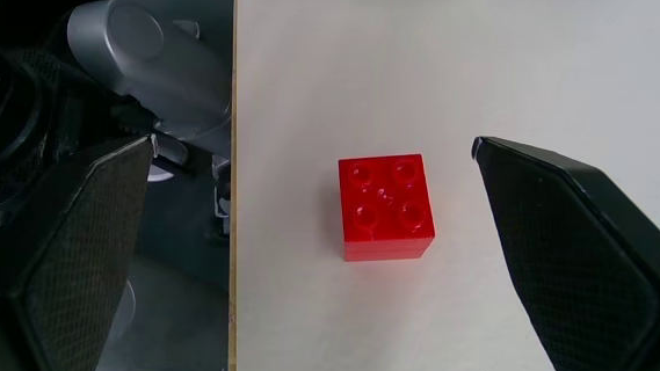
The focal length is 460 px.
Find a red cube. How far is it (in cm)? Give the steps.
Position in the image: (386, 205)
Edge pixels: (341, 211), (430, 204)
Span in pixels = √((430 − 341)² + (211 − 204)²) = 89 px
Real span ≈ 3.1 cm
Distance = focal length × real span / span in pixels = 460 × 3.1 / 89 = 16.0 cm
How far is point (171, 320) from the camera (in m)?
0.321
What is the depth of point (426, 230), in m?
0.154
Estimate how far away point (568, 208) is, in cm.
6.9
